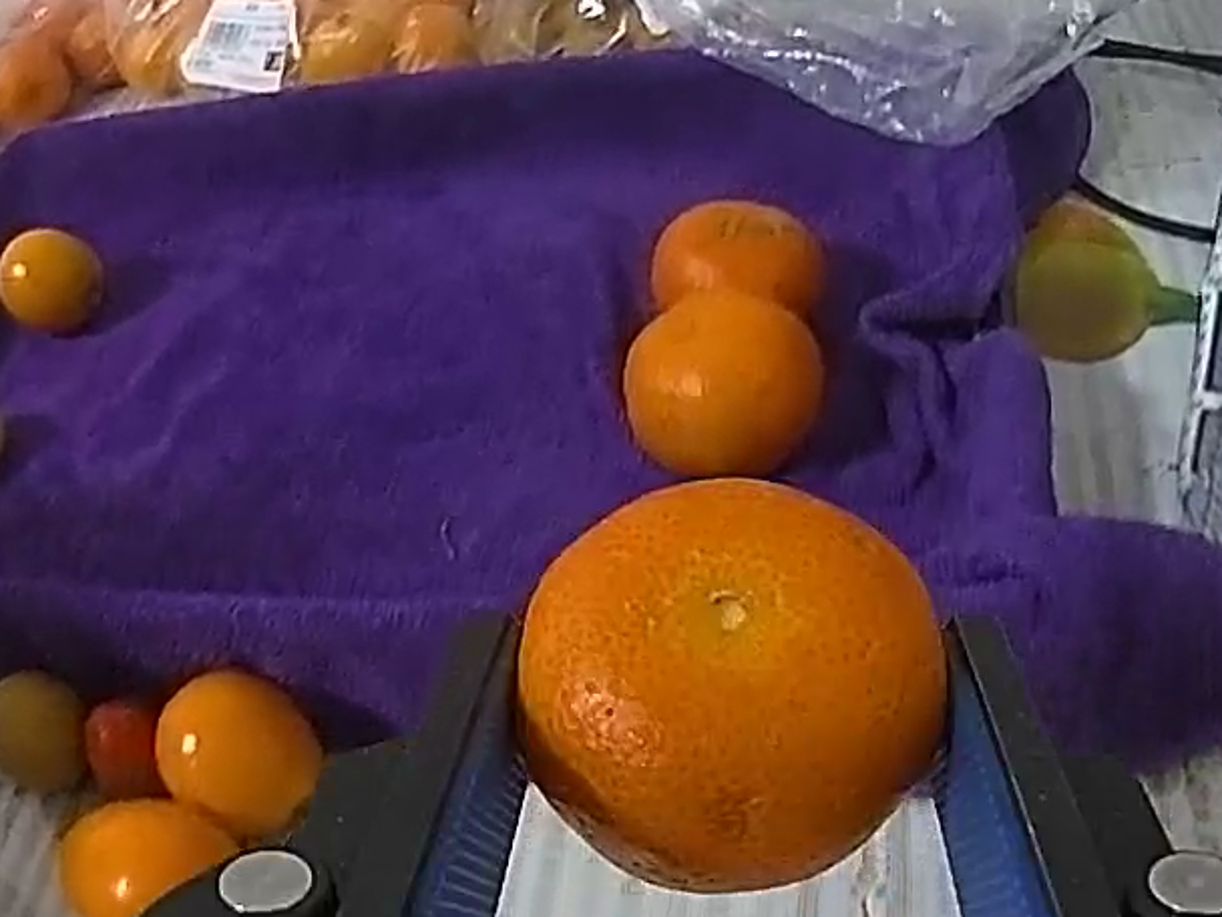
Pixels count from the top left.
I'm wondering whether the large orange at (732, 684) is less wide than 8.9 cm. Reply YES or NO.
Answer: YES
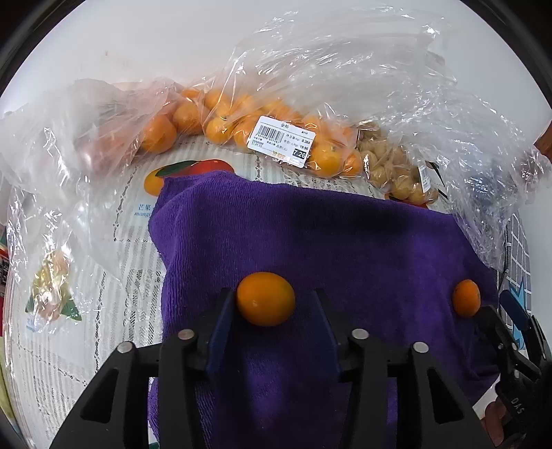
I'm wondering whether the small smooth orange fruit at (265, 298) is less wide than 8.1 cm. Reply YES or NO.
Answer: YES
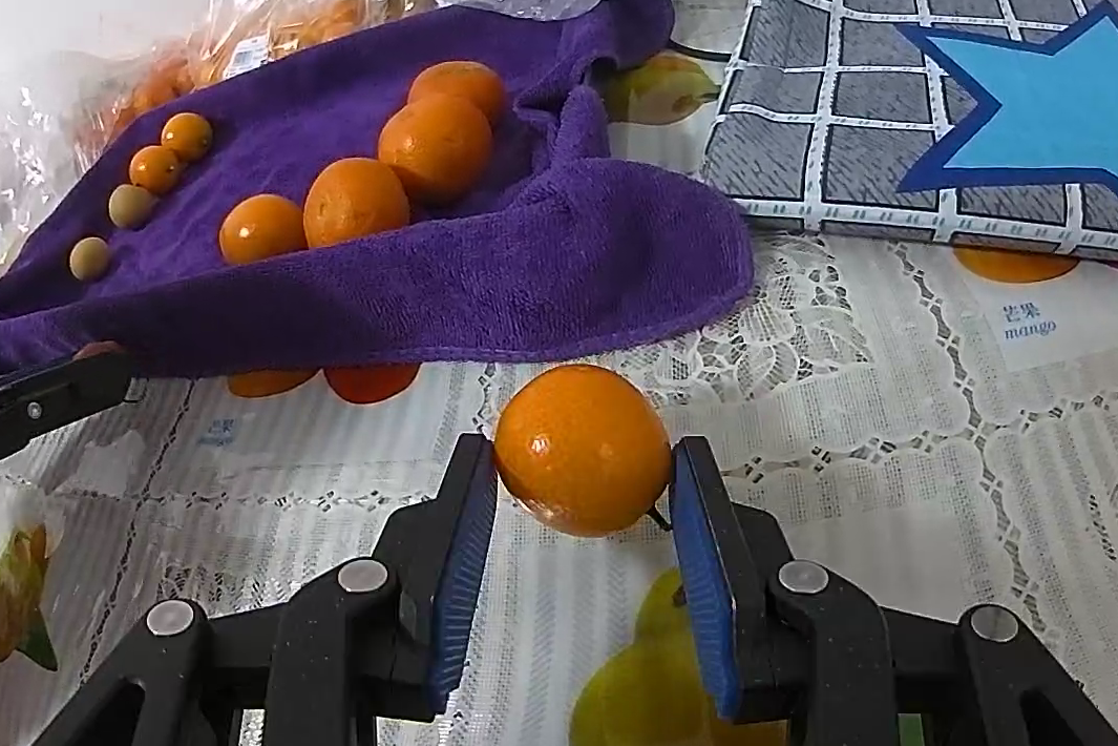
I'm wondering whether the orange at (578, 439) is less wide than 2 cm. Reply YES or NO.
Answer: NO
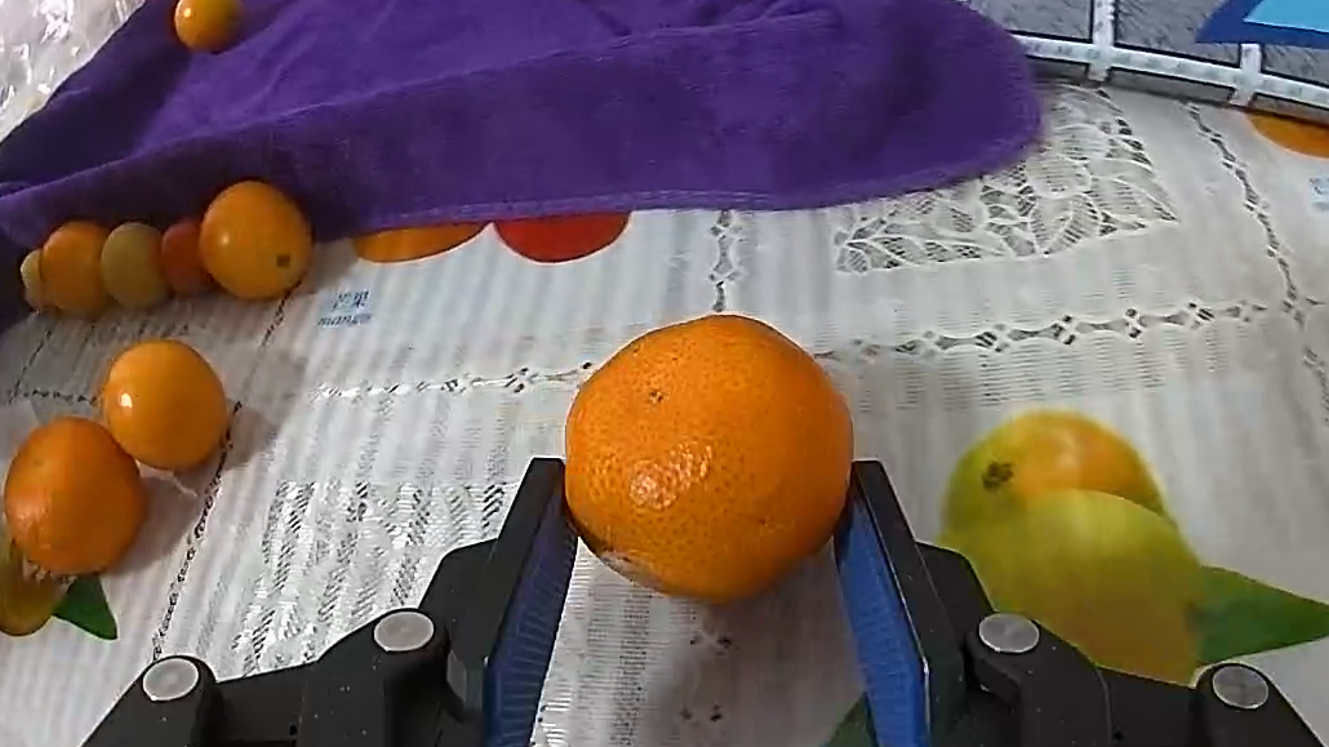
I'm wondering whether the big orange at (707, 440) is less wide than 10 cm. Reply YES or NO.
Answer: YES
